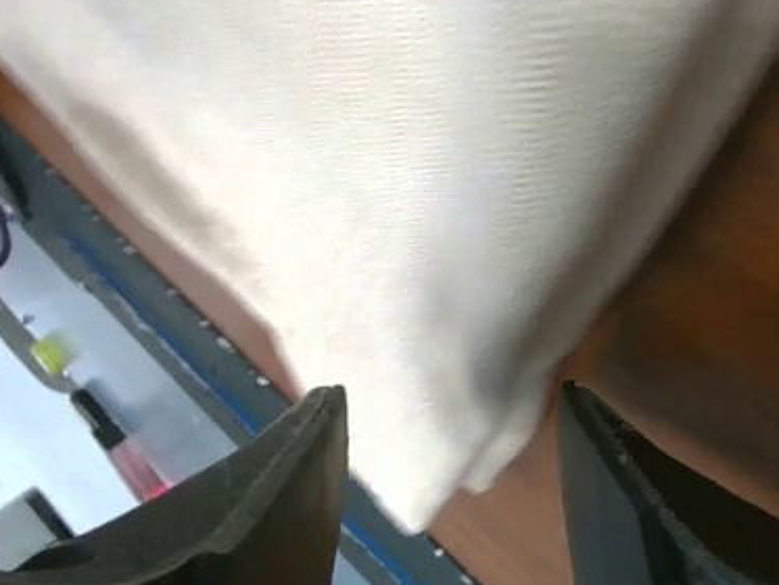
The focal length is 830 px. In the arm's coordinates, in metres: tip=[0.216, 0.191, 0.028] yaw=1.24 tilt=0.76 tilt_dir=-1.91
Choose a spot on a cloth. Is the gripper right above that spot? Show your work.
Cloth: at (410, 53)
Going straight down, the gripper lands at: (479, 374)
Gap right in the picture ≈ -0.024 m
Gap up in the picture ≈ 0.053 m
Picture right, in the arm's axes = (cos(yaw), sin(yaw)) = (cos(1.24), sin(1.24)) = (0.325, 0.946)
Picture up, in the arm's axes = (-sin(yaw), cos(yaw)) = (-0.946, 0.325)
Move = gap right * picture right + gap up * picture up = -0.024 * (0.325, 0.946) + 0.053 * (-0.946, 0.325) = (-0.058, -0.005) m
New position = tip + move = (0.216, 0.191) + (-0.058, -0.005) = (0.158, 0.186) m
Length of the move = sqrt((-0.058)^2 + (-0.005)^2) = 0.058 m
Lined up (within 0.02 m)? 0.058 >= 0.02, so no
